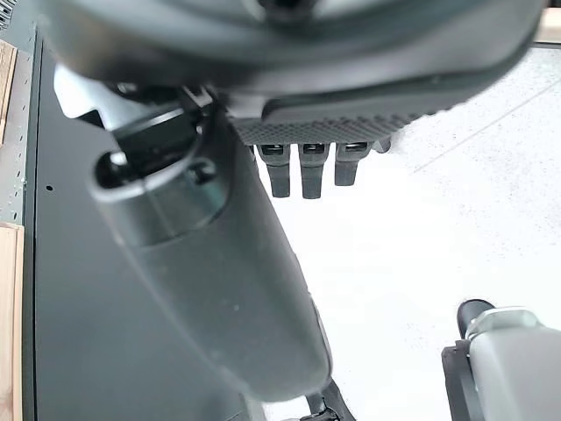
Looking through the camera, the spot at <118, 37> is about 42 mm away.
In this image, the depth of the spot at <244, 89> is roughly 51 mm.
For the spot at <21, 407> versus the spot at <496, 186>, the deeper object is the spot at <496, 186>.
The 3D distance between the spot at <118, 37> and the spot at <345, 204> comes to 557 mm.
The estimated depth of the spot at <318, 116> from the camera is 62 mm.
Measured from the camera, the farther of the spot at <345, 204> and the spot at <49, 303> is the spot at <345, 204>.
